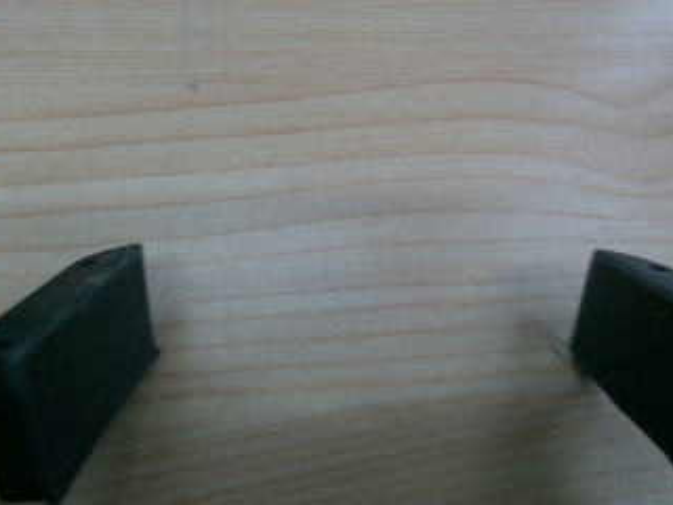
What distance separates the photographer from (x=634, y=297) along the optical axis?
7.6 centimetres

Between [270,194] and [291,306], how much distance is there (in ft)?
0.097

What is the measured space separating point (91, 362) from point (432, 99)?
0.106 metres

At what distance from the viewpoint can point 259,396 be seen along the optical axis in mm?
96

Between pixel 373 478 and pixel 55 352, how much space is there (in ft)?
0.204

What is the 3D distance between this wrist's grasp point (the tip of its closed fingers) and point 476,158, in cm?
4.5

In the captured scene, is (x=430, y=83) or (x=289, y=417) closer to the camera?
(x=289, y=417)

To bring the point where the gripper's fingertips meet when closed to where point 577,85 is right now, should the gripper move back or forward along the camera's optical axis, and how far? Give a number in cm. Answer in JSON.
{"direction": "forward", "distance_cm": 1.8}

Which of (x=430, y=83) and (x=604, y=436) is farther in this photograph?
(x=430, y=83)

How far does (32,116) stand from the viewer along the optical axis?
0.121 meters

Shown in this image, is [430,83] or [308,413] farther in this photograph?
[430,83]

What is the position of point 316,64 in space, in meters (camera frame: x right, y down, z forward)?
(-0.006, -0.054, 0.132)

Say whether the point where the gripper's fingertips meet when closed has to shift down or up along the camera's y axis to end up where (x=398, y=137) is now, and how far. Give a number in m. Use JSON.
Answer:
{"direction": "up", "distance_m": 0.038}

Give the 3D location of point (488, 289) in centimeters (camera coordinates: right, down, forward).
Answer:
(3.5, 0.9, 10.7)

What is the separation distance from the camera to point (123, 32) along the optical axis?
13.4cm

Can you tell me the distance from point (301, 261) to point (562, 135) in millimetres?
79

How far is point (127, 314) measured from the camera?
7.8 cm

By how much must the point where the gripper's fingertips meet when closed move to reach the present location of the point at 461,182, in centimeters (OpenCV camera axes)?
(2.6, -2.6, 0.4)

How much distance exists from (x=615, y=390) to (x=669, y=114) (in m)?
0.090

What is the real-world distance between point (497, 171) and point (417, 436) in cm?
6.9

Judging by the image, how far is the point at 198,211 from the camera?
112mm

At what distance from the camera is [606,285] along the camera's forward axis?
8.2 cm

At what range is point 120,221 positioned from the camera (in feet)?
0.361

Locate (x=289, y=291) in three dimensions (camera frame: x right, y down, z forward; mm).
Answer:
(-11, 9, 105)

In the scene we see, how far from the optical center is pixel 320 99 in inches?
4.98
